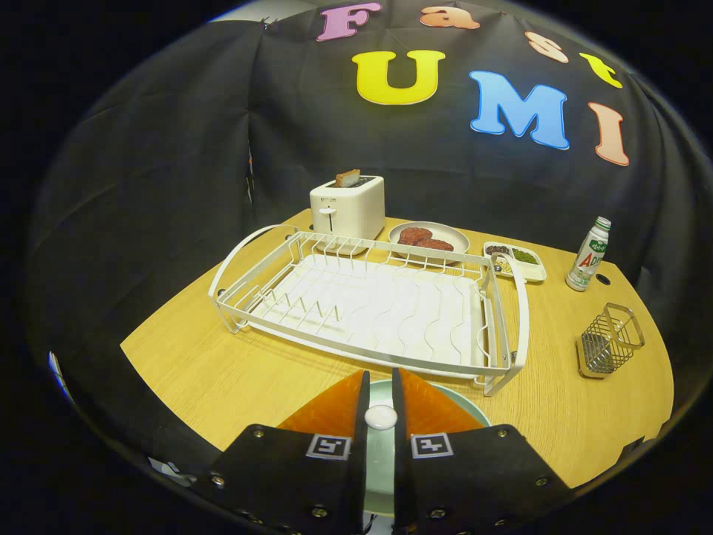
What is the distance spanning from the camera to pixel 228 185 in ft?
2.67

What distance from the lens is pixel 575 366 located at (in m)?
0.21

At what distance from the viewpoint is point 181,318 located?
1.278ft

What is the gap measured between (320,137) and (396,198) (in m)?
0.38

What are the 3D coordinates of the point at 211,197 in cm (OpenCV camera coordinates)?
(-55.7, -30.6, 76.9)

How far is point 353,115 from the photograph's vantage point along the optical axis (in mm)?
674

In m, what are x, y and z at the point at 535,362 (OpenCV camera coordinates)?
(0.245, 0.151, 0.246)

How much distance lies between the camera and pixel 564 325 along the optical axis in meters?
0.30

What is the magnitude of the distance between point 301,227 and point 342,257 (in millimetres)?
239

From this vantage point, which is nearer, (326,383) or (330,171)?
(326,383)

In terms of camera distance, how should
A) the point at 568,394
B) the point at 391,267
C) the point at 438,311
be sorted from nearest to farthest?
1. the point at 568,394
2. the point at 438,311
3. the point at 391,267

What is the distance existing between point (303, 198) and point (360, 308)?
676 mm

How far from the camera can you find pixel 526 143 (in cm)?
53.6

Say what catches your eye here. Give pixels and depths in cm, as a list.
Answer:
- light wood-grain desk (215, 371): 27.9 cm

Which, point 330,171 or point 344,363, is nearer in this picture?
point 344,363

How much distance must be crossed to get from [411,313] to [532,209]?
0.65 meters

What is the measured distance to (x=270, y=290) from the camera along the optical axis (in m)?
0.41

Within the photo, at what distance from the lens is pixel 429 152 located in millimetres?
675
